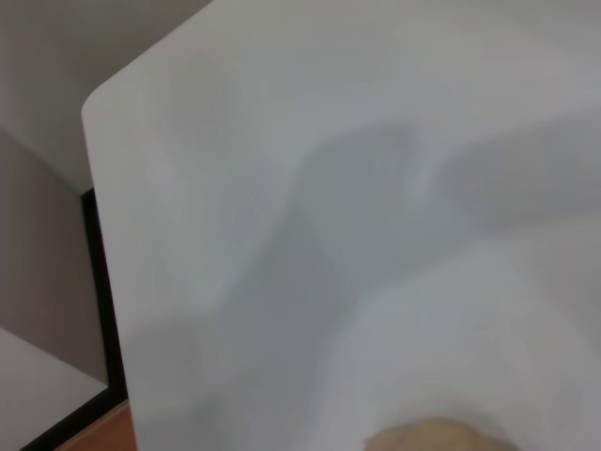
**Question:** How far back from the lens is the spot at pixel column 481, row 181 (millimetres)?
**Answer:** 292

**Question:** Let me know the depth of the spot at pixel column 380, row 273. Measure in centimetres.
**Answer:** 28.8

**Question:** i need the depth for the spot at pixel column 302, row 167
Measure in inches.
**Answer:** 14.2

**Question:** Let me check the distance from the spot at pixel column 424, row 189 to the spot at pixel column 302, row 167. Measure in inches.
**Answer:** 3.4

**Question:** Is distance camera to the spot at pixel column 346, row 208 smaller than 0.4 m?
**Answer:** yes

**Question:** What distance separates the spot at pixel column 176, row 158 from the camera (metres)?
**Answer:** 0.431

